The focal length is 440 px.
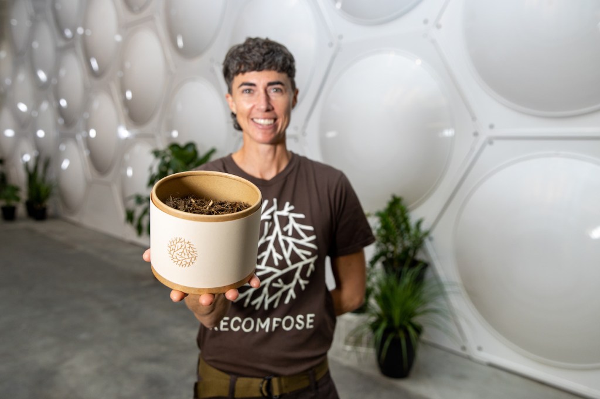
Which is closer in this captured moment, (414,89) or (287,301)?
(287,301)

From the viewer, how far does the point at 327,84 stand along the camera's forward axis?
2838 mm

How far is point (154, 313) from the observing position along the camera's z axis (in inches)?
120

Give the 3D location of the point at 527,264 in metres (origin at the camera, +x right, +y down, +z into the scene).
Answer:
(1.09, 0.31, 2.12)

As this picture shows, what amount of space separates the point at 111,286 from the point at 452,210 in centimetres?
266

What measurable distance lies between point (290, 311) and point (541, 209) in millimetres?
1574

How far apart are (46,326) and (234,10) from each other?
2574 millimetres

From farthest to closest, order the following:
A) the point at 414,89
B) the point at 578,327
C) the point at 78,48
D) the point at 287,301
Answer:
the point at 78,48
the point at 414,89
the point at 578,327
the point at 287,301

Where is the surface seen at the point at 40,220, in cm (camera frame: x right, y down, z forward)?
(-342, 28, 583)

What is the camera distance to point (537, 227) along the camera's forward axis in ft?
6.79

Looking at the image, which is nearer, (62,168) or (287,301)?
(287,301)

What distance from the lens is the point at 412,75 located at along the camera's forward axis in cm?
241

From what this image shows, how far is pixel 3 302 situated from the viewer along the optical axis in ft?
10.5

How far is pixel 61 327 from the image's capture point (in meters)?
2.85

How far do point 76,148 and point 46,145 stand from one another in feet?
3.09

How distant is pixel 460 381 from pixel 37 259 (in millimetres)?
3828

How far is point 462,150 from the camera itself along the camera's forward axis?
7.68 ft

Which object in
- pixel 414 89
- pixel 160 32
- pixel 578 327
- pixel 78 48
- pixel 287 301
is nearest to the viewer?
pixel 287 301

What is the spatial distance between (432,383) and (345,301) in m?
1.36

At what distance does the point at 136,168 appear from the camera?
14.6ft

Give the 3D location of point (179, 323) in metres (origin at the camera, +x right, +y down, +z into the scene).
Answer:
(-0.80, 0.82, 2.93)

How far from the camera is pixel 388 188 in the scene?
259 centimetres

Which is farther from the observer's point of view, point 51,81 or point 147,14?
point 51,81
